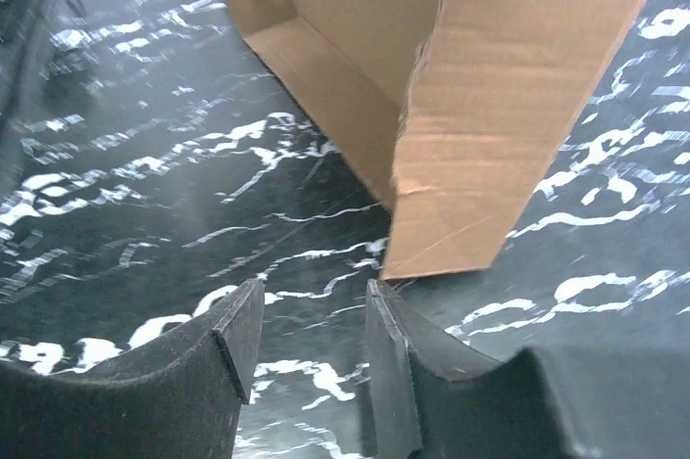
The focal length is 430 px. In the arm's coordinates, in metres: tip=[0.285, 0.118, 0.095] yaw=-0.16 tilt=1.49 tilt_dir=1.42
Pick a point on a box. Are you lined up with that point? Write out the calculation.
Box: pixel (444, 85)
Where the gripper would land if lowered vertically: (334, 365)
Offset right in the image ≈ 0.048 m
Offset up in the image ≈ 0.047 m
Image right, in the arm's axes = (cos(yaw), sin(yaw)) = (cos(-0.16), sin(-0.16)) = (0.987, -0.159)
Image up, in the arm's axes = (-sin(yaw), cos(yaw)) = (0.159, 0.987)
Move = offset right × image right + offset up × image up = 0.048 × (0.987, -0.159) + 0.047 × (0.159, 0.987) = (0.055, 0.039) m
New position = tip + move = (0.285, 0.118) + (0.055, 0.039) = (0.340, 0.157) m
Length of the move = √(0.055² + 0.039²) = 0.067 m
Lined up (within 0.02 m)? 0.067 ≥ 0.02, so no
